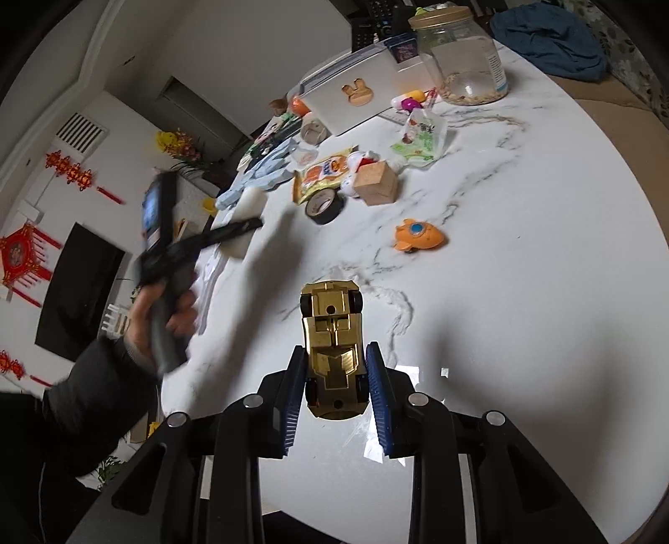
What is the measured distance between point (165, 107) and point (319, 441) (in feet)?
14.285

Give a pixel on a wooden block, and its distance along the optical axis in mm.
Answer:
(378, 181), 239 mm

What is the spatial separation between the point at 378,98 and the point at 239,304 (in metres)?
0.400

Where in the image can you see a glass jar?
(464, 55)

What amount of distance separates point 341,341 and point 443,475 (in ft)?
0.223

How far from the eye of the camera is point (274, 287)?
0.322 meters

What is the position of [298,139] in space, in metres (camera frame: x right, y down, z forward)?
(-0.086, -0.340, 0.502)

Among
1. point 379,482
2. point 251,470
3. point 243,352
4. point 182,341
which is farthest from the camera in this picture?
point 243,352

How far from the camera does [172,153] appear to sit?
2.146 meters

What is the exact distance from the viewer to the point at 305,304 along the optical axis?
114 mm

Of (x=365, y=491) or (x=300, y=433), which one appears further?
(x=300, y=433)

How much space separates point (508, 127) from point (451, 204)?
145mm

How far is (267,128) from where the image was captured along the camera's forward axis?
2.367 ft

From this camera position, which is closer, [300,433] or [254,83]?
[300,433]

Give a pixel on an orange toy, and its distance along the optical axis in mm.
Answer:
(420, 236), 204 mm

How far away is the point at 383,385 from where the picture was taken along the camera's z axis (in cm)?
8.3

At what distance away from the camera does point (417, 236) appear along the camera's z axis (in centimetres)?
20.6

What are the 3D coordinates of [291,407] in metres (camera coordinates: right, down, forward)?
(-0.015, 0.039, 0.078)

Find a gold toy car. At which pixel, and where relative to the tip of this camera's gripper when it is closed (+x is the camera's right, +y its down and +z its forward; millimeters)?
[334,347], offset (-2, -13, -24)

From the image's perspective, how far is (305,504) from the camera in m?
0.176

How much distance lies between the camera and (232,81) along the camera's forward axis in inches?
97.24
